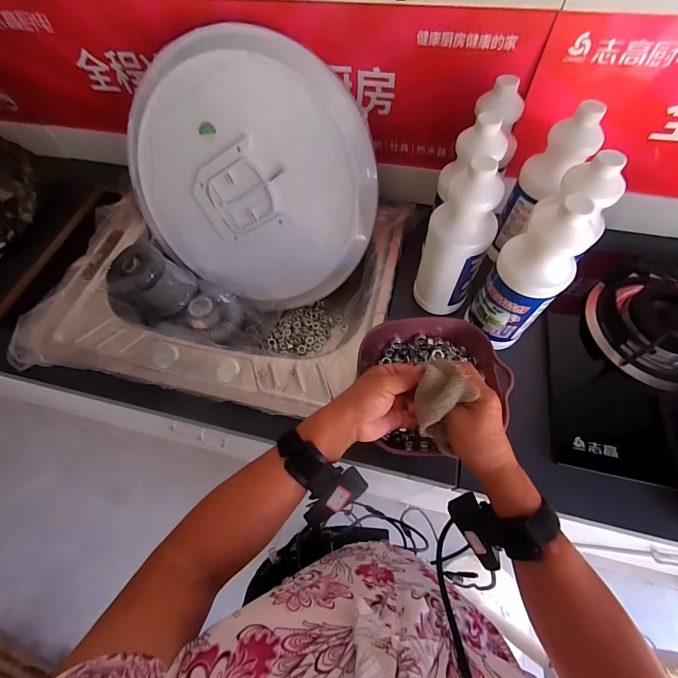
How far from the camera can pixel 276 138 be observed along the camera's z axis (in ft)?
1.70

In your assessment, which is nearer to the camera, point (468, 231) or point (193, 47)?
point (468, 231)

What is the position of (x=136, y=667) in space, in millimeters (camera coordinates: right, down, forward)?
(-124, 201, 206)

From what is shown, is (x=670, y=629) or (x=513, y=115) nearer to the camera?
(x=513, y=115)

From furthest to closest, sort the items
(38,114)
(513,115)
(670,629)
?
(670,629) → (38,114) → (513,115)

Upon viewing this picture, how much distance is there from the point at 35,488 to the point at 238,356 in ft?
4.20

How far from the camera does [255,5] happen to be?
46.9 centimetres

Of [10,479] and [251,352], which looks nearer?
[251,352]

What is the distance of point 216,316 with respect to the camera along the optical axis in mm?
644

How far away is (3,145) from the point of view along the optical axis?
58.3 cm

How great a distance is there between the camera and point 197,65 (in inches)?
19.25

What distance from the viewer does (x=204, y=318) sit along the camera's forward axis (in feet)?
2.07

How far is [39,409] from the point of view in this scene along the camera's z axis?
1350 millimetres

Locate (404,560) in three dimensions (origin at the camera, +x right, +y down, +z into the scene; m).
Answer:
(0.071, 0.241, 0.368)

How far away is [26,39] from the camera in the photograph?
0.57 meters

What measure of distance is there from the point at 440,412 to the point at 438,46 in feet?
1.60

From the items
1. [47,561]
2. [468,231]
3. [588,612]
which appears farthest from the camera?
[47,561]

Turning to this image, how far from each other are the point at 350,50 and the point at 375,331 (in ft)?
1.35

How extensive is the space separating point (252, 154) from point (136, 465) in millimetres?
1247

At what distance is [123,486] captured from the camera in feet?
4.09

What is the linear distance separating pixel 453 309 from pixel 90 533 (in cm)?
141.4

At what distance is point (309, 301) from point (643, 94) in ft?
1.87

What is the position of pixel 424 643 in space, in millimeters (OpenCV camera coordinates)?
(57, 202, 223)
